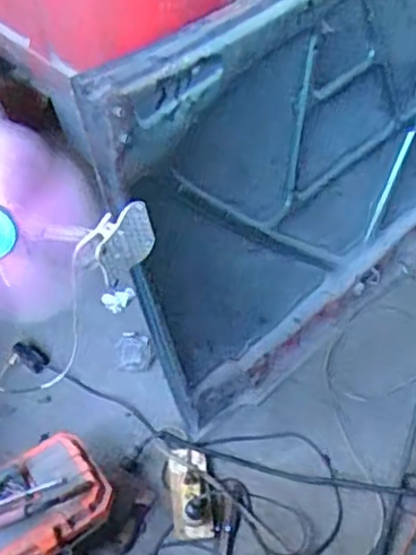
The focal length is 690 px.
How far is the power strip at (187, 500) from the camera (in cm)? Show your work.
Edges: (182, 448), (197, 540)
Physical size ≈ 19.7 cm
Size in pixels = √((197 - 182)² + (540 - 448)²) = 93 px
Depth = focal length · physical size / size in pixels = 690 · 19.7 / 93 = 146.2 cm
